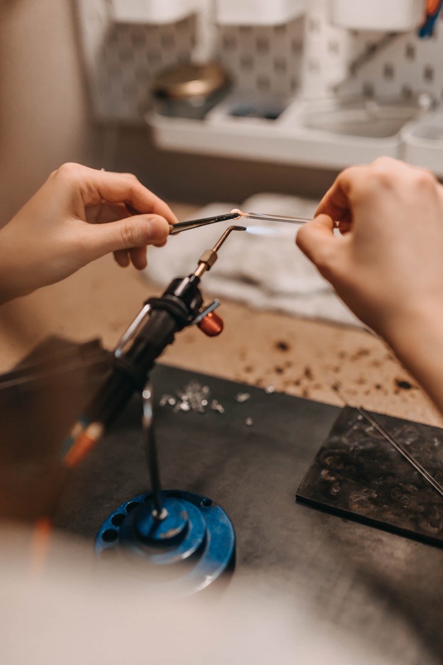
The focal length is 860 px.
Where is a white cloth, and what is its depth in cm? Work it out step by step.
Position in the image: (254, 262)
Edges: (150, 248), (360, 324)
Apparent size = sqrt((360 - 150)^2 + (324 - 248)^2) = 223 px
Actual size: about 28.7 cm
Depth = focal length * actual size / apparent size = 860 * 28.7 / 223 = 110.7 cm
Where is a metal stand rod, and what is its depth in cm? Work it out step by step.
Position in the image: (152, 450)
Edges: (145, 385), (159, 518)
Apparent size = sqrt((159 - 145)^2 + (518 - 385)^2) = 134 px
Actual size: about 9.5 cm
Depth = focal length * actual size / apparent size = 860 * 9.5 / 134 = 61.0 cm
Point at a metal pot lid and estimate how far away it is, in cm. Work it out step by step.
Position in the image: (189, 80)
Edges: (153, 86), (227, 75)
Apparent size = sqrt((227 - 153)^2 + (86 - 75)^2) = 75 px
Actual size: about 10.6 cm
Depth = focal length * actual size / apparent size = 860 * 10.6 / 75 = 121.5 cm
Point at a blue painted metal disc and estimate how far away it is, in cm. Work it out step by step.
Position in the image: (174, 538)
Edges: (104, 522), (234, 553)
Apparent size = sqrt((234 - 104)^2 + (553 - 522)^2) = 134 px
Actual size: about 10.2 cm
Depth = focal length * actual size / apparent size = 860 * 10.2 / 134 = 65.5 cm
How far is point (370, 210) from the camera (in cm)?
64.3
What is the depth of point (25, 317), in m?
0.96
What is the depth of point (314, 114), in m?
1.23
